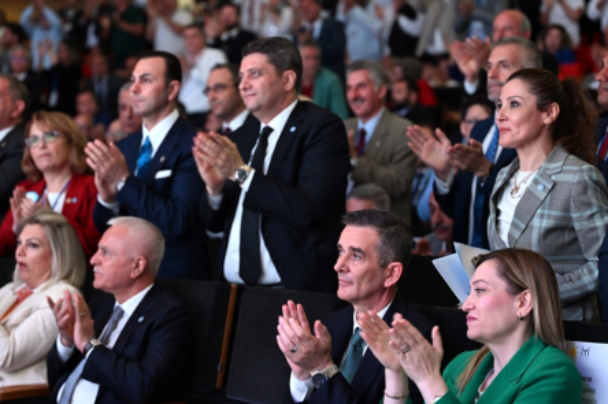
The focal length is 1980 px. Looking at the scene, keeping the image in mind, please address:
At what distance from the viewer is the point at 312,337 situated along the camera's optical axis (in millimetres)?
4797

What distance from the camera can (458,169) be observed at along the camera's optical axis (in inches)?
264

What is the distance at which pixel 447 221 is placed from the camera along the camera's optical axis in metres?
8.45

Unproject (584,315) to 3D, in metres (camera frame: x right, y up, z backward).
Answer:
(0.75, -0.31, -5.34)

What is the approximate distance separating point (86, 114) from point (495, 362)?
11.7m

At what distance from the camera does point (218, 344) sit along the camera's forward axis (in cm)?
635

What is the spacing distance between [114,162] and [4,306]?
0.76 meters

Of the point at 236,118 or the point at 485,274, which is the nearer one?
the point at 485,274

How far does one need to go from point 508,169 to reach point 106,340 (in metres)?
1.55

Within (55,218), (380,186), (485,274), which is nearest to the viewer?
(485,274)

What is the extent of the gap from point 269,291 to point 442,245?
9.35 ft

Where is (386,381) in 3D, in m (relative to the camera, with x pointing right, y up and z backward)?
(0.19, -0.40, -4.44)

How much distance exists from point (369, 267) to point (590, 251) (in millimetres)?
641

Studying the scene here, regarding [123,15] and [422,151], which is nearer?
[422,151]

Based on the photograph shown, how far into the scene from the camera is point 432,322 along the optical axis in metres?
5.15

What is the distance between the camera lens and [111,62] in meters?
20.6

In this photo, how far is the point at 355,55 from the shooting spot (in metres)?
18.6

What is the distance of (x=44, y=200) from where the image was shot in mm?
8219

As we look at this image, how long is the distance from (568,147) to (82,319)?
5.52 ft

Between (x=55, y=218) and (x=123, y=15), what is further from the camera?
(x=123, y=15)

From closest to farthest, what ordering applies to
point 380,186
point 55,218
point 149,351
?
point 149,351 → point 55,218 → point 380,186

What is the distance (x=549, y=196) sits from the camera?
5333mm

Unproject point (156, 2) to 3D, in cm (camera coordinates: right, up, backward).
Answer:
(-146, 199, -1963)
